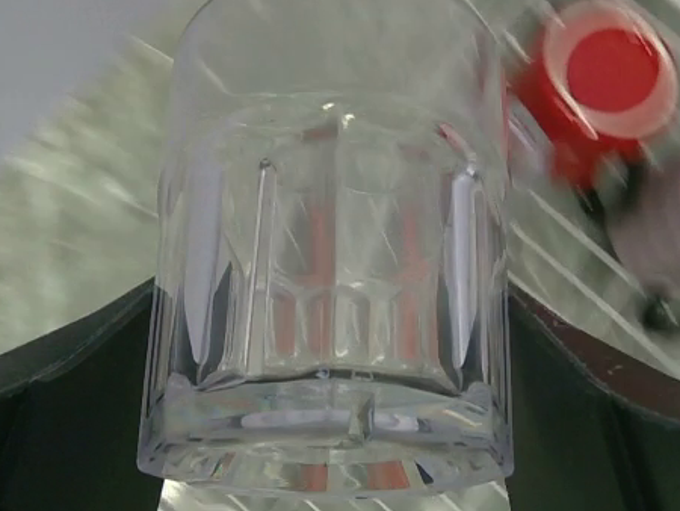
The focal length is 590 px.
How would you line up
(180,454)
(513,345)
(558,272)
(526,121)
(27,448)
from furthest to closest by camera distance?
(558,272)
(526,121)
(513,345)
(180,454)
(27,448)

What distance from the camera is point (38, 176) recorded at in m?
0.425

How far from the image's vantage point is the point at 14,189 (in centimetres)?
42.3

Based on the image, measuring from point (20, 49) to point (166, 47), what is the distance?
10.0 centimetres

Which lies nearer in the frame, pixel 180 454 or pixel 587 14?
pixel 180 454

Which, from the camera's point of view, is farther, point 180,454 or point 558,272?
point 558,272

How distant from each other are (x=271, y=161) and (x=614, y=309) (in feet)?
1.286

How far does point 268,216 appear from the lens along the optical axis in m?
0.104

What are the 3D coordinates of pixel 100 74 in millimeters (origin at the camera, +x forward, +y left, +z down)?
(434, 177, -133)

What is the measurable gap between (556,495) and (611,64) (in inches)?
11.37

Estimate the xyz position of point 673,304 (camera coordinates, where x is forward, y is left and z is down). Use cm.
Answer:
(34.1, -19.7, 2.9)

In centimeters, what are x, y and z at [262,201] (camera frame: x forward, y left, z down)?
(10.5, 1.4, -1.0)

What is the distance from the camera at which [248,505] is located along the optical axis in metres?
0.400

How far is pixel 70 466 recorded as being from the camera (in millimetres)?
88

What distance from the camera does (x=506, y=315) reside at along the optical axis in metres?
0.126

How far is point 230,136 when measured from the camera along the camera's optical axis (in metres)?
0.109

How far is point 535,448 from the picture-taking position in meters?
0.106

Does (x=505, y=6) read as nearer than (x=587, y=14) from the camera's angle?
No

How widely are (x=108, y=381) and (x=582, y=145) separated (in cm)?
29.3

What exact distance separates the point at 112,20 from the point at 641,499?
0.453 metres

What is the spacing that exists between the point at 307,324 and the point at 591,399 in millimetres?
45

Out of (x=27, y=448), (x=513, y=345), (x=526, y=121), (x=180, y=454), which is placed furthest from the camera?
(x=526, y=121)

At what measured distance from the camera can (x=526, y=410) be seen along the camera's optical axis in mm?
111
